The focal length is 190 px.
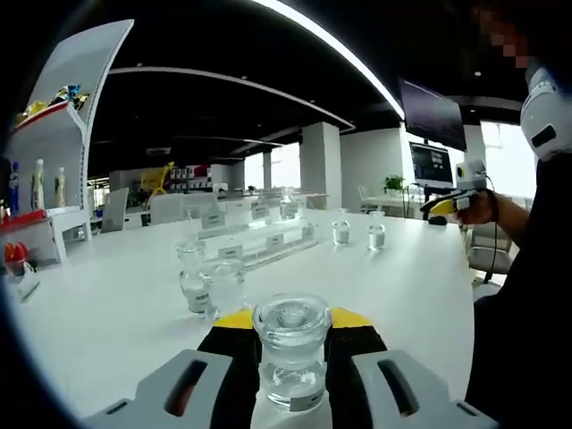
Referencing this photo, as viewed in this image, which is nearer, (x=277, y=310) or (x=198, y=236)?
(x=277, y=310)

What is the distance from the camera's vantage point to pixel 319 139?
4.343m

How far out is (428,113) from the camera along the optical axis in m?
0.717

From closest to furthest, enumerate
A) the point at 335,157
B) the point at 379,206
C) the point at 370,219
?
the point at 370,219 < the point at 379,206 < the point at 335,157

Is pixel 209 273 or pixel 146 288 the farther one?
pixel 146 288

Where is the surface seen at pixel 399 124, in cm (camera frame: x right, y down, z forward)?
(287.8, -246.0, 399.8)

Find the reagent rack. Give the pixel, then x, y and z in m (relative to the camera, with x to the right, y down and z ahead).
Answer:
(259, 241), at (-0.065, 0.050, 0.376)

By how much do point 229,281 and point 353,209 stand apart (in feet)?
17.924

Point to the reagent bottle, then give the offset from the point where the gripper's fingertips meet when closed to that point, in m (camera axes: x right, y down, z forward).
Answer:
(291,350), offset (0.002, 0.014, -0.050)

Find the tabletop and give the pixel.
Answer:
(106,312)

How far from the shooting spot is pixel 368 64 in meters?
1.814

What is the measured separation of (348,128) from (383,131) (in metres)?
1.036

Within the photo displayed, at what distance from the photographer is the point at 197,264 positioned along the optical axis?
196 millimetres

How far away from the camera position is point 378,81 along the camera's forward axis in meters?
2.138

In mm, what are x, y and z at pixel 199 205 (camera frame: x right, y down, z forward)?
(-587, -76, 1102)

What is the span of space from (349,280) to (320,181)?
14.180ft

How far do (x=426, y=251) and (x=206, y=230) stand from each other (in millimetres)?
501

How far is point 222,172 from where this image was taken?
18.446ft

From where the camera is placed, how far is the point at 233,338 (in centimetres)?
6.8

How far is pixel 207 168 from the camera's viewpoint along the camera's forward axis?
5492 millimetres
